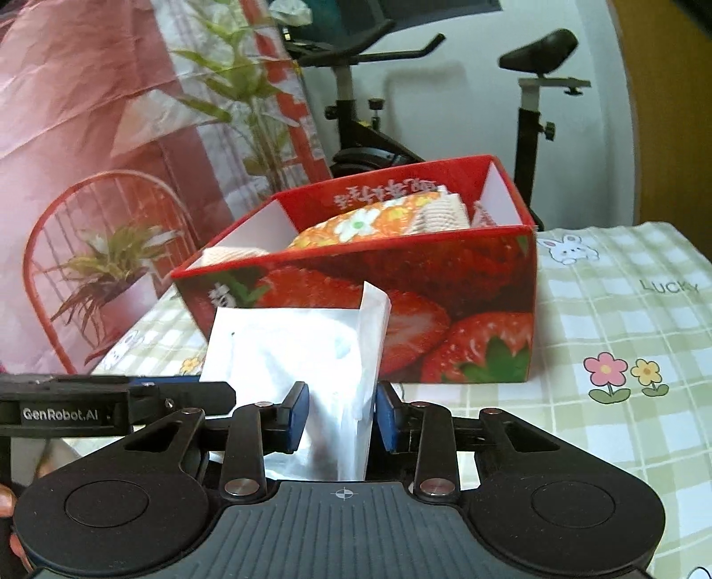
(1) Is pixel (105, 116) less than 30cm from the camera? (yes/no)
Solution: no
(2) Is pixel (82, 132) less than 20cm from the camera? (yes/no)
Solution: no
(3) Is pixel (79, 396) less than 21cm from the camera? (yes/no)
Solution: yes
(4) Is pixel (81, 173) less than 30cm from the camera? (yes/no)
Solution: no
